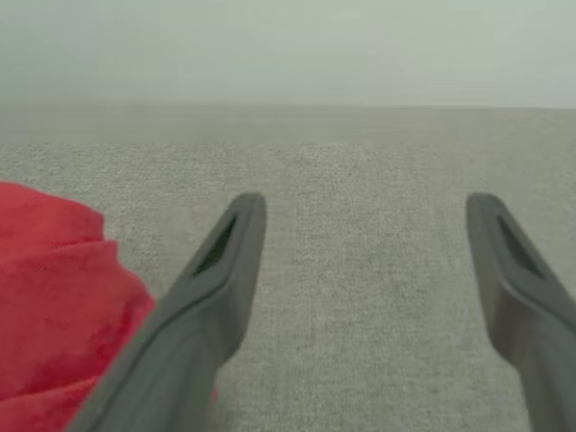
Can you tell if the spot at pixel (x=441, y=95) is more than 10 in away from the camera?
Yes.

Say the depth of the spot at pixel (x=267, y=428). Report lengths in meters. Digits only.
0.183

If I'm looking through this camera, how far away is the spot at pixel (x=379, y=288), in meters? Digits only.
0.229

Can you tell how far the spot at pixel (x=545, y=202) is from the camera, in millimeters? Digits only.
278

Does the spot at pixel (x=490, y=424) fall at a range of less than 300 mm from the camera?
Yes.

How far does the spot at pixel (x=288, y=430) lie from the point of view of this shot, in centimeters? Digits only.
18.2

